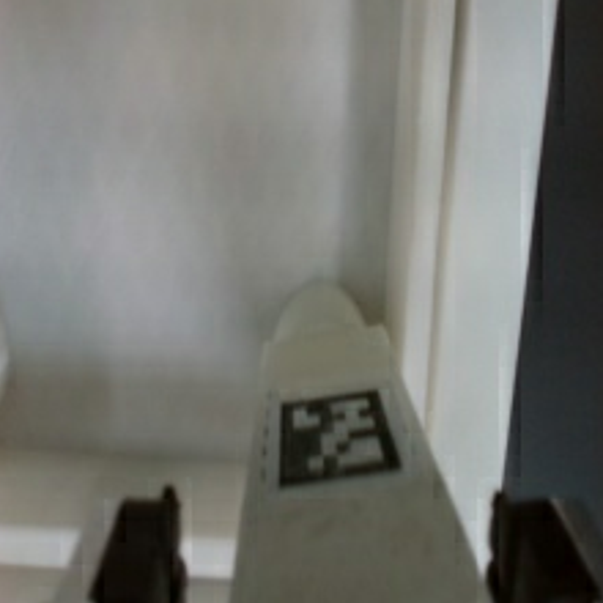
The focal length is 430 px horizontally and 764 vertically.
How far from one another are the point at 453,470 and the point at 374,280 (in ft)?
0.129

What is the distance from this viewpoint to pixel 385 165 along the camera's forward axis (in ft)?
0.429

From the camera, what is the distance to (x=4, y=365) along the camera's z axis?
13.7cm

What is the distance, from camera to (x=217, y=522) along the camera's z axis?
12.7 cm

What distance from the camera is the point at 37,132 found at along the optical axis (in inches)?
5.05

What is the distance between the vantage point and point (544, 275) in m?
0.138

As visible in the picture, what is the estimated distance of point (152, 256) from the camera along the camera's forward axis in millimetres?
134

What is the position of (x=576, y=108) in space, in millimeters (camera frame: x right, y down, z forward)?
(84, -33, 131)

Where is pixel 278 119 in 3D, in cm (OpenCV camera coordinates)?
(-0.7, -3.1, 12.9)

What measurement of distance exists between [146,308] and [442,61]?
9.5 cm

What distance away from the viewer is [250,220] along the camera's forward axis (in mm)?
133

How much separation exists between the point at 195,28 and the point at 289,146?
0.107 ft

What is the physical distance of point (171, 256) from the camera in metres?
0.134

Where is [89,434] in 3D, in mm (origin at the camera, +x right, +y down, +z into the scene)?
(-69, 24, 142)

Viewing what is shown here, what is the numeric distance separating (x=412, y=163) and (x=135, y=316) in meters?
0.088

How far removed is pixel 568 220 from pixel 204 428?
12.2 cm

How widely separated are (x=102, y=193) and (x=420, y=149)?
9.3cm

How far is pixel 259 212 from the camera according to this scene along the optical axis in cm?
13.3

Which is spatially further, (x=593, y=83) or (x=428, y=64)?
(x=593, y=83)

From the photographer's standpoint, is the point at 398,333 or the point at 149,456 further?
the point at 149,456
